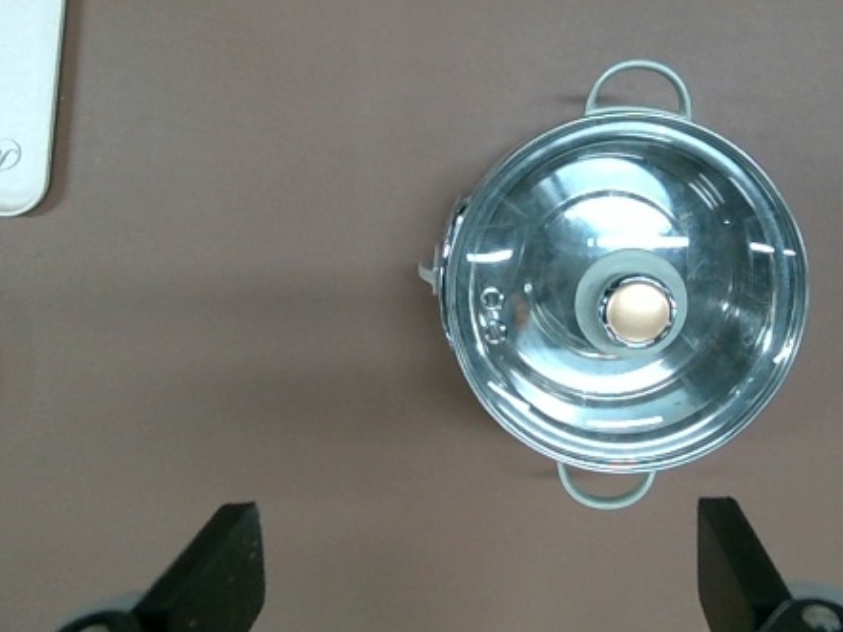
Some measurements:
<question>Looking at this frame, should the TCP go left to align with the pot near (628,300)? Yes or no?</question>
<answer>no</answer>
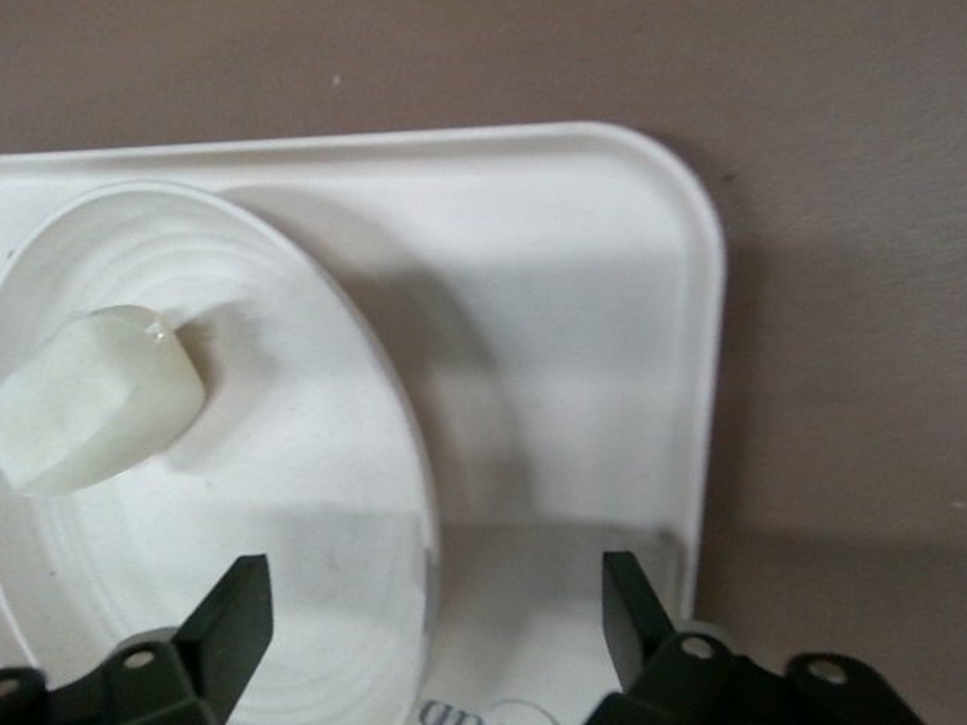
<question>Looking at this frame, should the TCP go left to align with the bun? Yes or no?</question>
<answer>yes</answer>
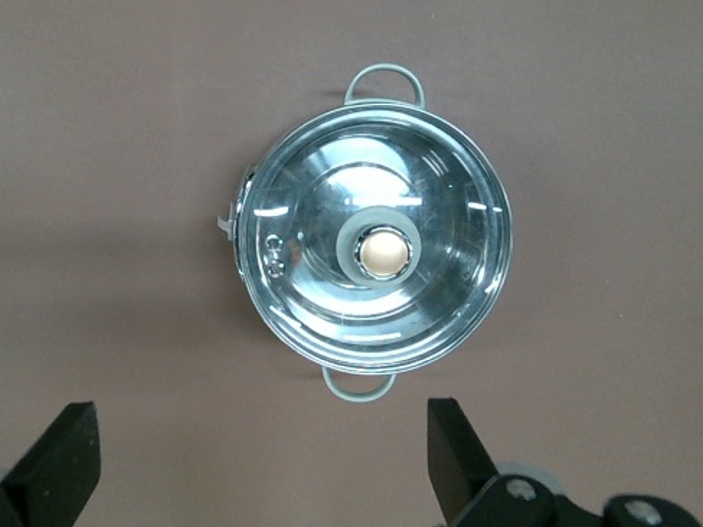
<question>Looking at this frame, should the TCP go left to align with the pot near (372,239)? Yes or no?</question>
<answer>no</answer>
